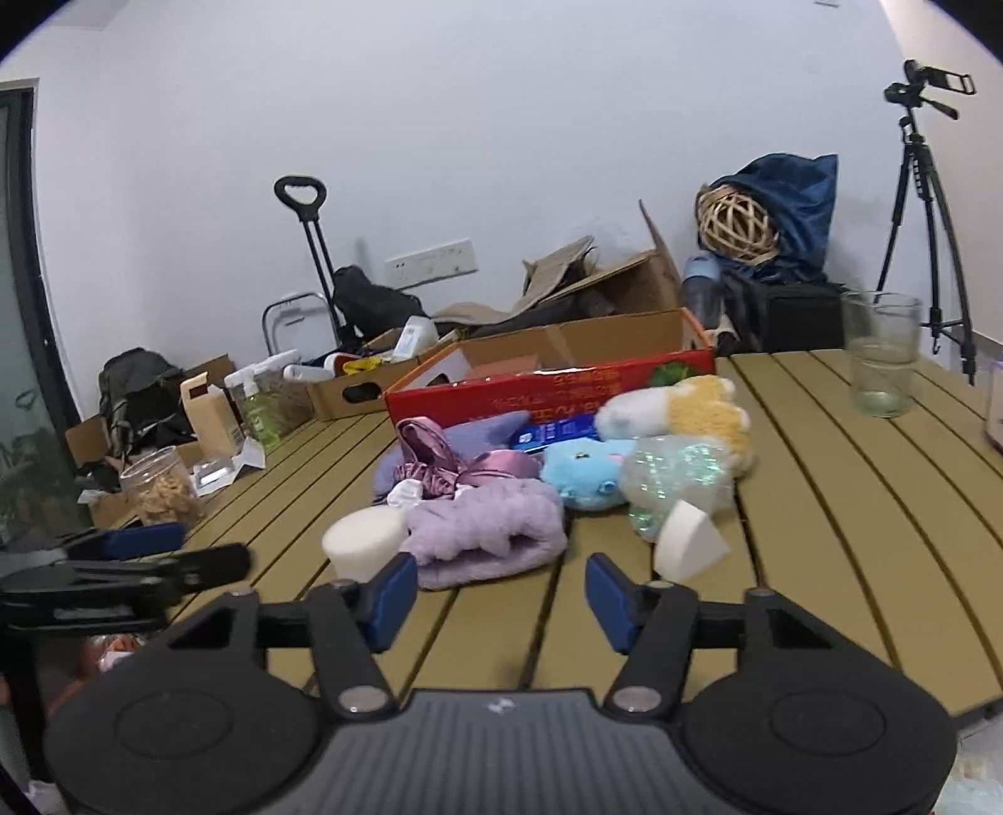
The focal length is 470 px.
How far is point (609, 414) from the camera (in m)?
0.364
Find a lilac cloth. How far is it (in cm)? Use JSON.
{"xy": [503, 527], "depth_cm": 26.1}
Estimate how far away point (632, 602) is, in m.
0.096
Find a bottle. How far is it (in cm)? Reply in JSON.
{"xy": [259, 414], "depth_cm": 66.7}
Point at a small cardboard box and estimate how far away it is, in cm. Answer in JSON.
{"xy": [607, 372], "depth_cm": 39.9}
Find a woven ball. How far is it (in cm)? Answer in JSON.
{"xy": [733, 222], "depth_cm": 81.8}
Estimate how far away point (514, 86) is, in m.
0.914
